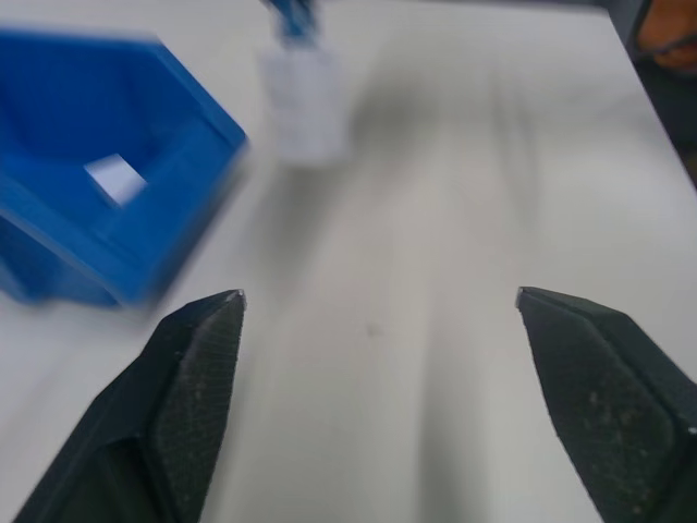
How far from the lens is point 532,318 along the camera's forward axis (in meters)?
0.095

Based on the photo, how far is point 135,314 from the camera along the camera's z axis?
178mm

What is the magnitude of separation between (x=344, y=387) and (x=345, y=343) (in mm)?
19

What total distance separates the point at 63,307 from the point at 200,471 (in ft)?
0.477

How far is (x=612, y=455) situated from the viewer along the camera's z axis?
0.067 metres

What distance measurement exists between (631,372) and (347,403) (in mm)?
103

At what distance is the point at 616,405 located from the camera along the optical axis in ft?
0.217

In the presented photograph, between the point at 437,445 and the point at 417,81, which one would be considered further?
the point at 417,81

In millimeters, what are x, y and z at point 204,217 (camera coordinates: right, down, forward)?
(-74, -24, 221)

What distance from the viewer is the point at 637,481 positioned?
6.2cm

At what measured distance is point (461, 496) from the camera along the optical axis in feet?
0.434

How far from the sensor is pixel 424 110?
1.024 feet

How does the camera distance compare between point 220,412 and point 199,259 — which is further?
point 199,259

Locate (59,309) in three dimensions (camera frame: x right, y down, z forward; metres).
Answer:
(-0.121, 0.020, 0.177)

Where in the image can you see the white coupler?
(302, 94)

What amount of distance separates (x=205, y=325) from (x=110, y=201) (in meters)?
0.170

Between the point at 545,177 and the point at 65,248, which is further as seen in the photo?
the point at 545,177

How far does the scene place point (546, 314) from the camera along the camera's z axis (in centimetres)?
8.9
